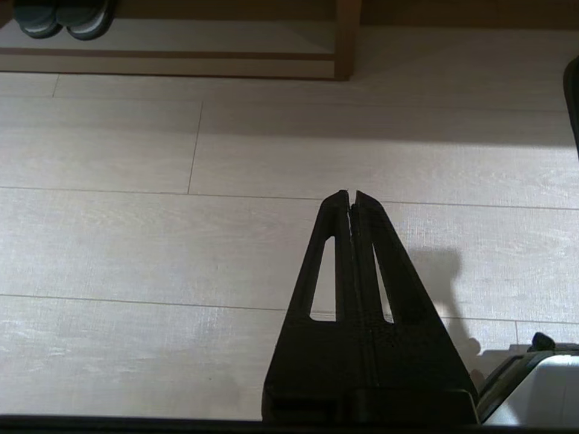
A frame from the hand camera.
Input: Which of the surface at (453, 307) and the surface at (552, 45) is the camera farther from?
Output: surface at (552, 45)
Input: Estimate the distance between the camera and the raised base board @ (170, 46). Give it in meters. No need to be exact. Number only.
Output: 0.74
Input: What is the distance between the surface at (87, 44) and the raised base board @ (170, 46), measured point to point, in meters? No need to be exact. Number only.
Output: 0.16
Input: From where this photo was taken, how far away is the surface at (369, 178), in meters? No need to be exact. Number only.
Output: 0.71
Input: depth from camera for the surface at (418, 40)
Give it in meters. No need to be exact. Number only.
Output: 0.78
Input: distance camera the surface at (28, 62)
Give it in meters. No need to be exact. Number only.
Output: 0.81
